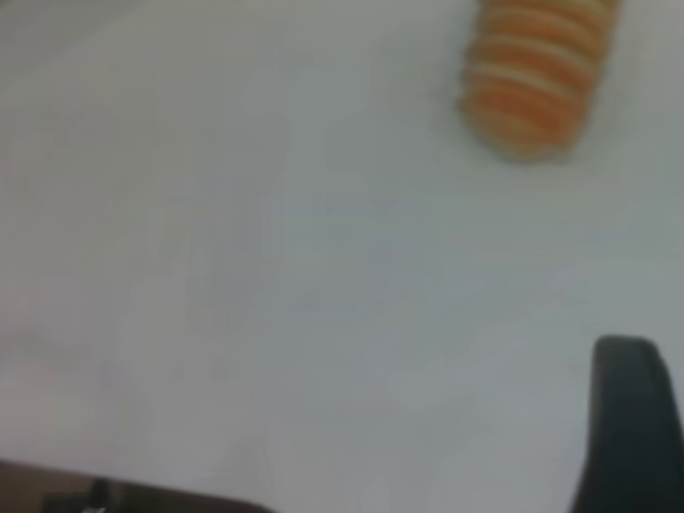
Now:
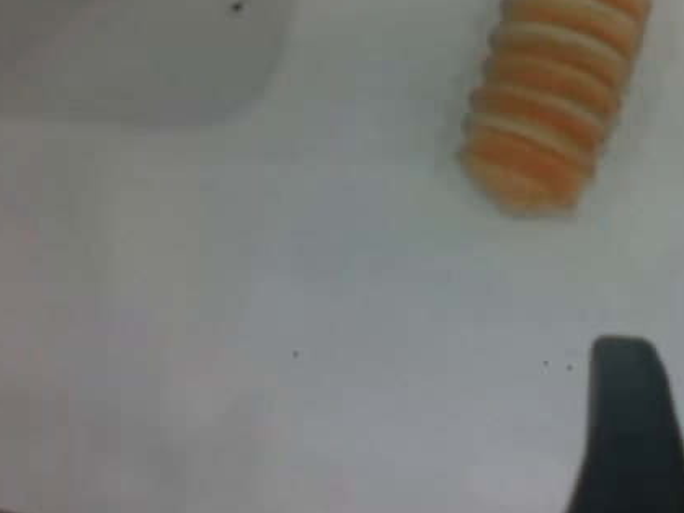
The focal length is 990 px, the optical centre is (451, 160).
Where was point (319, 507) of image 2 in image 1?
[343, 443]
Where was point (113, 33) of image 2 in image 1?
[117, 16]
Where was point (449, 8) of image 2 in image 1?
out of view
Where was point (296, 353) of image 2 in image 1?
[312, 303]
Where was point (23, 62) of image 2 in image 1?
[31, 49]
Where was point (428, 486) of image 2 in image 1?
[446, 416]
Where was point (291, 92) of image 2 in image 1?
[291, 61]
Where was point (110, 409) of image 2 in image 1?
[137, 366]
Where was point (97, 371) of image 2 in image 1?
[122, 332]
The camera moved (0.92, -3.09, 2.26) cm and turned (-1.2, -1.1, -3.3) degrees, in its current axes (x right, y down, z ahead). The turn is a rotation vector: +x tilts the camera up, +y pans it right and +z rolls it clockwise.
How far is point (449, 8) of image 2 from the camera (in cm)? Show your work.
In image 1: out of view, so can't triangulate
Depth by eye ~ 47.7 cm
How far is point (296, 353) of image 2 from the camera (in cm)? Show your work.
In image 1: (312, 303)
Lens distortion: small
Corrected for the turn = (312, 303) rotated by (1.2, 1.1, 3.3) degrees = (324, 274)
Disparity in y = 274 - 353 = -79 px
Pixels from centre = 274 - 160 = 114 px
Depth = (focal length * move down - pixels from centre * move ahead) / disparity = (990 * (-3.09) - 114 * 2.26) / (-79) = (-3059.1 - 257.64) / (-79) = -3316.74 / (-79) = 42.0 cm
